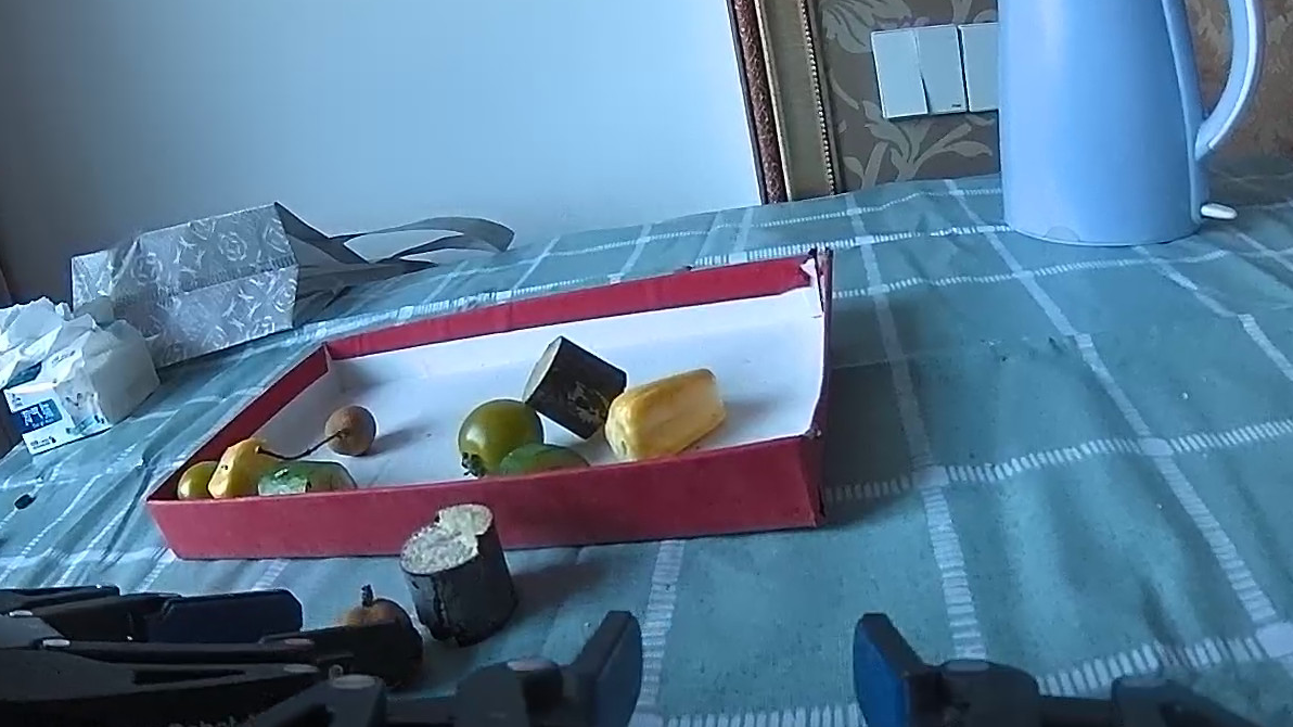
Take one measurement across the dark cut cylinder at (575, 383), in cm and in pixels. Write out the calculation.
Real size ≈ 3.3 cm
Edges: (554, 422), (593, 354)
Apparent size = √((593 − 554)² + (422 − 354)²) = 78 px
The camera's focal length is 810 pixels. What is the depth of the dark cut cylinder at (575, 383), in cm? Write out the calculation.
Depth = focal length × real size / apparent size = 810 × 3.3 / 78 = 34.3 cm
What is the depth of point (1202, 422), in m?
0.281
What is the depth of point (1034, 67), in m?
0.473
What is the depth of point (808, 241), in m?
0.580
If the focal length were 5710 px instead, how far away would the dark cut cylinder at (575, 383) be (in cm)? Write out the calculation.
Depth = focal length × real size / apparent size = 5710 × 3.3 / 78 = 241.6 cm
